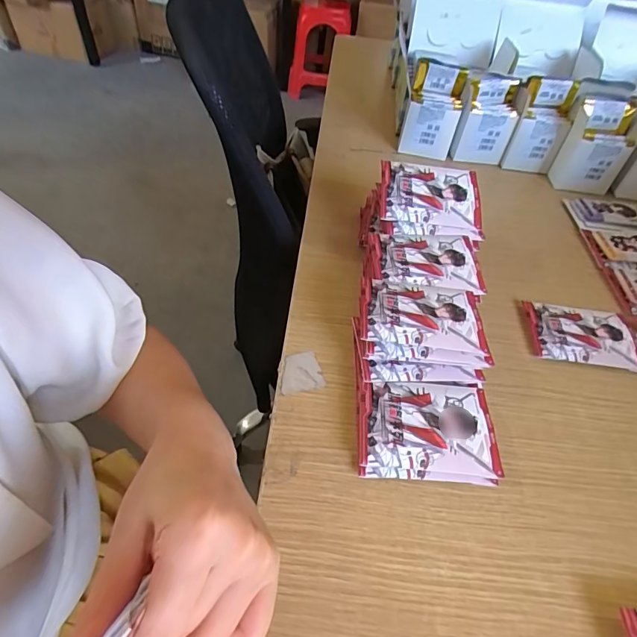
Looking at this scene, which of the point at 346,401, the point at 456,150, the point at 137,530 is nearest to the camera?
the point at 137,530

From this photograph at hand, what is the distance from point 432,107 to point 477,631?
611 mm

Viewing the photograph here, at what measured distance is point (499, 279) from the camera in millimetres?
480

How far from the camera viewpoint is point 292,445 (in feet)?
1.058

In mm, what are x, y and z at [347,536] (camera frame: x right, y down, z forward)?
(19, 143, 283)

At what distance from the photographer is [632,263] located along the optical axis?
1.686 feet

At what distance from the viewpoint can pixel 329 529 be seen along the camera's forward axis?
28.5cm

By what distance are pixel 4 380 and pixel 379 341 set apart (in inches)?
9.67

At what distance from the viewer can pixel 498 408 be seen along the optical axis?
364mm

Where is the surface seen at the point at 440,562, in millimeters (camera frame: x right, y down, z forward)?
(78, 157, 277)

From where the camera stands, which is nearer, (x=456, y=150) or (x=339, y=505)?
(x=339, y=505)

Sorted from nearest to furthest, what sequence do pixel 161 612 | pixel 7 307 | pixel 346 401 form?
1. pixel 161 612
2. pixel 7 307
3. pixel 346 401

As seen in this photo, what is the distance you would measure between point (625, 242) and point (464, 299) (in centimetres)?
30.5

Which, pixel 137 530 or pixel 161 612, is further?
pixel 137 530

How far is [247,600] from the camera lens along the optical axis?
19.7cm

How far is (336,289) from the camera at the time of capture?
0.444 m

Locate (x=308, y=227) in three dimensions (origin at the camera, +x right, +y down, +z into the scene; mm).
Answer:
(-12, -109, 517)

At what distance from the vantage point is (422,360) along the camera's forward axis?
1.139ft

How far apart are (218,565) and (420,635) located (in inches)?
5.74

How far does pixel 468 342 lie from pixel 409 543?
15.2 centimetres

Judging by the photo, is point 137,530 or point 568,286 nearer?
point 137,530

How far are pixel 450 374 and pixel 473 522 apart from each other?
0.111 metres

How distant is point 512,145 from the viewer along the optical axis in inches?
25.37
